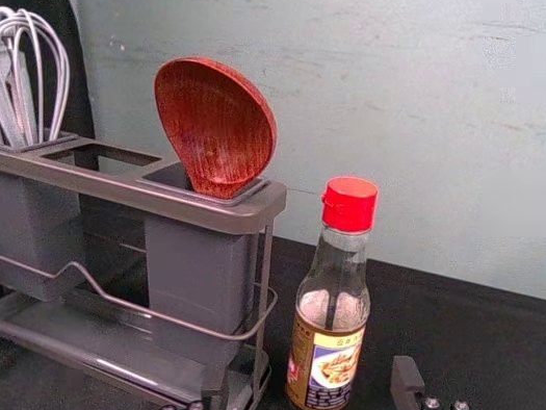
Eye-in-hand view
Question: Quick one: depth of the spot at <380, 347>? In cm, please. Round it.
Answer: about 36 cm

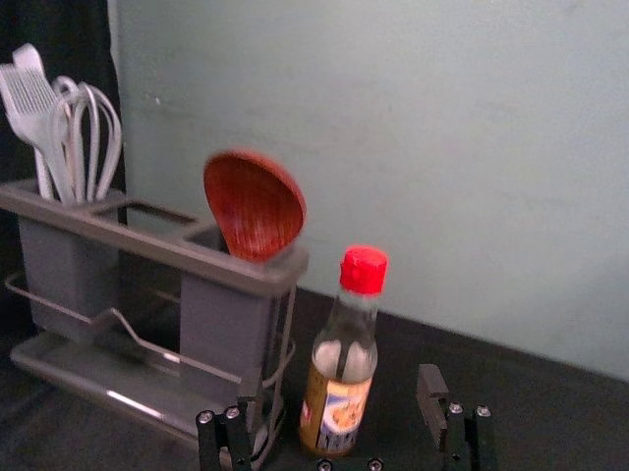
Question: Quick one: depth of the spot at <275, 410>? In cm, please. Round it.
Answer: about 30 cm

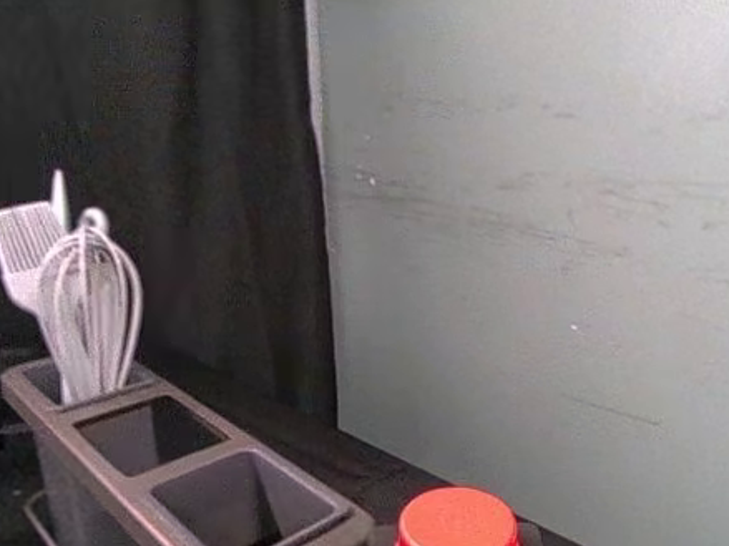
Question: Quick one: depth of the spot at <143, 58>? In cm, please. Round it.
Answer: about 86 cm

